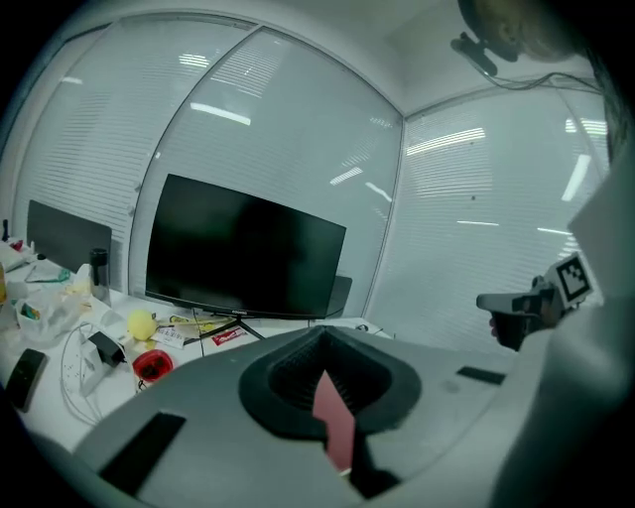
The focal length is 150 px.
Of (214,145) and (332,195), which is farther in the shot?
(332,195)

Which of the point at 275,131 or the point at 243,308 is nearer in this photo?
the point at 243,308

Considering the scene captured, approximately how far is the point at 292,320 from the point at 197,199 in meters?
0.609

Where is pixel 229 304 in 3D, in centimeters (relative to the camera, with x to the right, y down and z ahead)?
(-27.4, 15.6, 40.3)

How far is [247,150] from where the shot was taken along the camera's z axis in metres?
0.505

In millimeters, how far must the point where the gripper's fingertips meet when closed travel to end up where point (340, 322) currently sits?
741

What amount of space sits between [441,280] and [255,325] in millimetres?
860

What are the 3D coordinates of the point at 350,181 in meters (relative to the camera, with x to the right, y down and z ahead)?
(0.166, -0.389, 0.753)

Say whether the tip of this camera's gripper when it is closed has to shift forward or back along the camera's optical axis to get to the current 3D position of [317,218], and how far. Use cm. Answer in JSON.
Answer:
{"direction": "forward", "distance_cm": 39.4}

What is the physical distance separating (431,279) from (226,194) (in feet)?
3.016

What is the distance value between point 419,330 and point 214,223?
3.163 ft

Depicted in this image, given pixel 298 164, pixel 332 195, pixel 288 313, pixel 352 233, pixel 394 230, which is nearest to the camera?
pixel 288 313

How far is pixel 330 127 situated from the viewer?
649mm

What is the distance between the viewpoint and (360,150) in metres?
0.755

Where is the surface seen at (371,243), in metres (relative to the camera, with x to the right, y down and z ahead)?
(0.317, -0.058, 0.890)

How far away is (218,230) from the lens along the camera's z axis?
1.224 ft

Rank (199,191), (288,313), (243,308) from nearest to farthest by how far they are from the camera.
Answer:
(199,191) < (243,308) < (288,313)

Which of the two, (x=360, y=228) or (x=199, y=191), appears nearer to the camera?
(x=199, y=191)

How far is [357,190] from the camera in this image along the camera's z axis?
2.571 feet

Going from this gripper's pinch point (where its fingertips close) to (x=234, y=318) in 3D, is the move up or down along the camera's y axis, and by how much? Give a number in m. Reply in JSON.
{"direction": "down", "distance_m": 0.203}

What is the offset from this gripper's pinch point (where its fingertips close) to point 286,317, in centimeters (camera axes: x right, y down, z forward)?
(-12.5, 17.3, 38.0)

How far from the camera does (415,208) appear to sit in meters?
0.792

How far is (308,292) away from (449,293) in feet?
2.119

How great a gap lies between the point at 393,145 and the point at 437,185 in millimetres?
460

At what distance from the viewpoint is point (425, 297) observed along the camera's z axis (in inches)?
25.60

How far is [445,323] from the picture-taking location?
0.529m

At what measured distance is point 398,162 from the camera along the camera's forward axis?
91.7cm
